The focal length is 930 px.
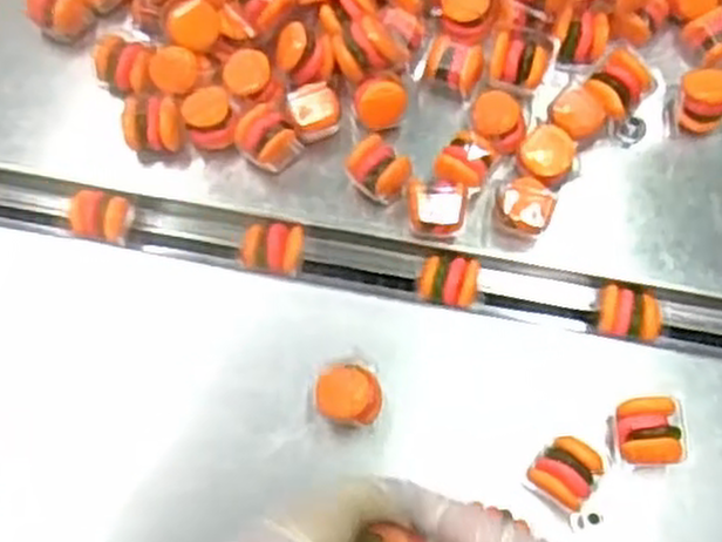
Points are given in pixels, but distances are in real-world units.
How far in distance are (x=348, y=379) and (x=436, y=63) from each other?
0.195 m

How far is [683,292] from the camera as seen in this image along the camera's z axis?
1.819ft

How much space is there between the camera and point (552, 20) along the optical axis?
54.3 cm

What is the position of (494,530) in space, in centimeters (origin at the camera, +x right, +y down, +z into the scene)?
(5.1, 10.0, 35.7)

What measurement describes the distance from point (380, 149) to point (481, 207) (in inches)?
2.71

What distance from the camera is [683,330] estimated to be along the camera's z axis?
21.59 inches

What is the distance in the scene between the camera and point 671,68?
0.561 metres

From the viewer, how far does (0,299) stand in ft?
1.713

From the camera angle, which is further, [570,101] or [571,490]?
[570,101]

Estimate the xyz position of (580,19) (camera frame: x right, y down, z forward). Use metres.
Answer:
(0.128, -0.147, 0.543)

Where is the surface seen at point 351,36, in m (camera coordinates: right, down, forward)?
(-0.006, -0.129, 0.514)

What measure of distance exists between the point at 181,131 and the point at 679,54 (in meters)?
0.300

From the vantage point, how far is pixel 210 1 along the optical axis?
21.48 inches

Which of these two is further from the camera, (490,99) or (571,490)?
(490,99)

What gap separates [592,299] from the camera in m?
0.538

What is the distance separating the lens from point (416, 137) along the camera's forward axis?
55.5 centimetres

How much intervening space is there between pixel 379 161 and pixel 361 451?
0.157 m

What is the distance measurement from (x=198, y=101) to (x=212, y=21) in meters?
0.054

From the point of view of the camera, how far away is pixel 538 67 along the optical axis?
0.542 metres

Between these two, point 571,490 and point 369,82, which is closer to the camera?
point 571,490

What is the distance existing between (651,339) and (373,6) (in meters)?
0.243
